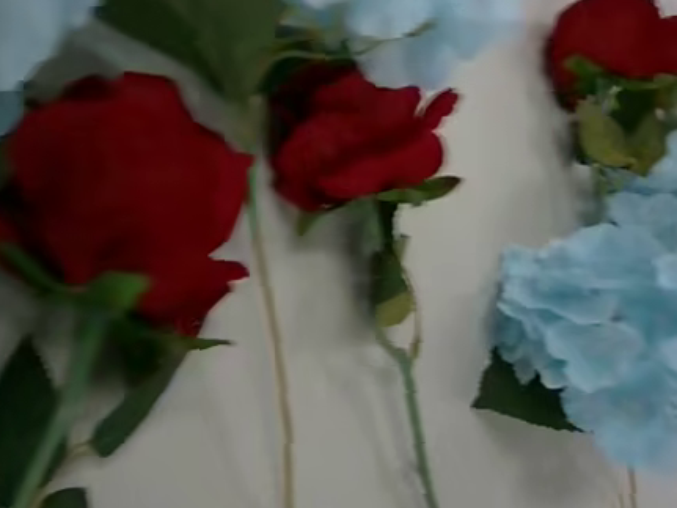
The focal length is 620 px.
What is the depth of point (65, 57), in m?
0.227
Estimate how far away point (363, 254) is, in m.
0.323
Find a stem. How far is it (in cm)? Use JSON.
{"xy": [283, 389], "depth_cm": 27.8}
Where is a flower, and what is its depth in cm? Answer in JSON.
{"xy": [332, 132], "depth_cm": 25.4}
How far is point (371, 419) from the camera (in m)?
0.314
